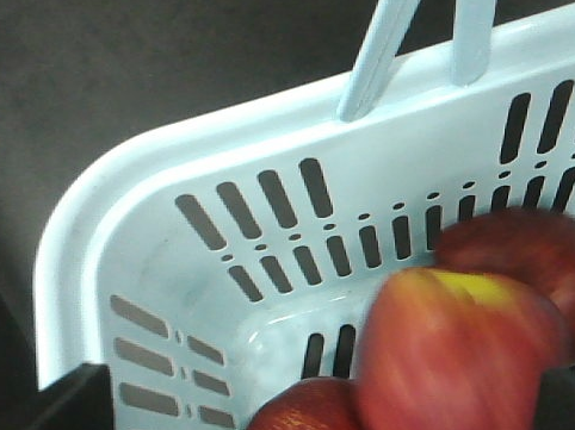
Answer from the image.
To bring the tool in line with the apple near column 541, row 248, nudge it right.
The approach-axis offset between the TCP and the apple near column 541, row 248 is 5.1 inches.
